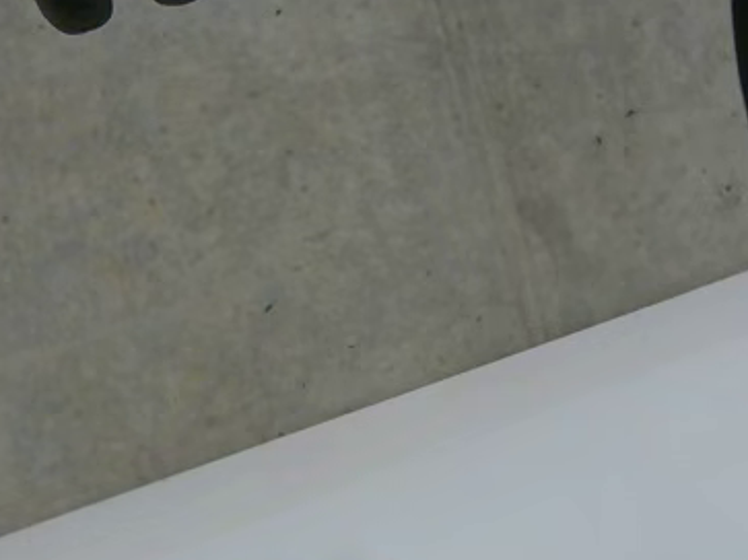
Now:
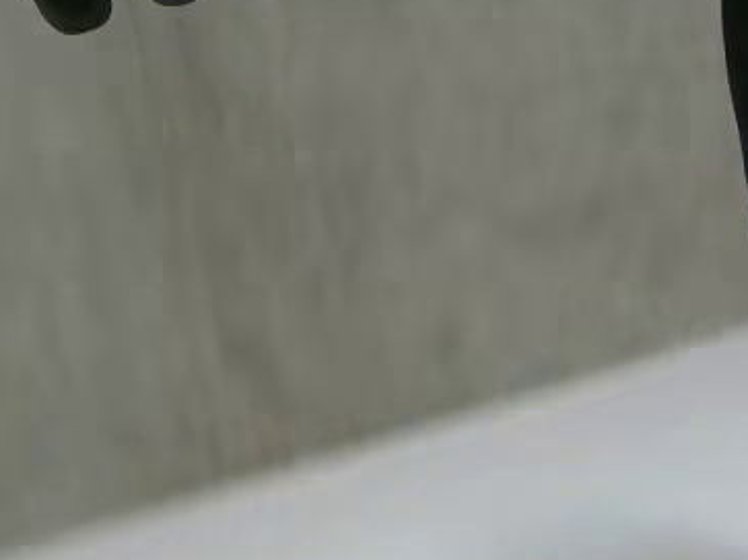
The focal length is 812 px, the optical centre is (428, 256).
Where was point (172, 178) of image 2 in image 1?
[459, 57]
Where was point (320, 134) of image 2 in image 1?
[588, 2]
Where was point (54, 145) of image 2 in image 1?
[356, 36]
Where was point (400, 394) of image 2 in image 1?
[689, 252]
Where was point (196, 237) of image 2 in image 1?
[487, 111]
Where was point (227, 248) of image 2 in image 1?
[515, 119]
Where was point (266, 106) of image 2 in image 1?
out of view
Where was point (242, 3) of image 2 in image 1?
out of view
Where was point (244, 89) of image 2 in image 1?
out of view
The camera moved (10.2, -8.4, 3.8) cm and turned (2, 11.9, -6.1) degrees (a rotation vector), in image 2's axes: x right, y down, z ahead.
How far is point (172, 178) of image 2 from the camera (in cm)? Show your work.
In image 1: (459, 57)
Lens distortion: small
With the camera's turn undone = (459, 57) rotated by (-2, -11.9, 6.1) degrees = (309, 80)
Shift in x = 309 - 172 = 137 px
Pixels from centre = 309 - 428 = -119 px
Depth = (focal length × move right - pixels from centre × move ahead) / shift = (812 × 10.2 - (-119) × 3.8) / 137 = (8282.4 - (-452.2)) / 137 = 8734.6 / 137 = 63.8 cm
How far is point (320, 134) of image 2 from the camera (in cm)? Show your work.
In image 1: (588, 2)
Lens distortion: small
With the camera's turn undone = (588, 2) rotated by (-2, -11.9, 6.1) degrees = (441, 47)
Shift in x = 441 - 320 = 121 px
Pixels from centre = 441 - 428 = 13 px
Depth = (focal length × move right - pixels from centre × move ahead) / shift = (812 × 10.2 - 13 × 3.8) / 121 = (8282.4 - 49.4) / 121 = 8233 / 121 = 68.0 cm
